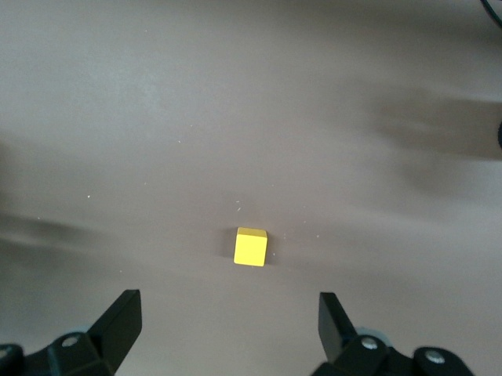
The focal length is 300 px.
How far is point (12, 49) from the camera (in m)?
0.512
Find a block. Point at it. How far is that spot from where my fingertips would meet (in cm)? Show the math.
Where the fingertips would meet: pixel (232, 299), depth ≈ 16.4 cm
Block: pixel (251, 247), depth ≈ 49.9 cm
Forward = object depth - fingertip depth = 49.9 - 16.4 = 33.5 cm
Right of the fingertips ≈ 0.8 cm
Down from the fingertips ≈ 3.5 cm
Distance = √(forward² + right² + down²) = √(33.5² + 0.8² + 3.5²) = 33.7 cm
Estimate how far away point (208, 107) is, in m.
0.517
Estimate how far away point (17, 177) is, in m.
0.540
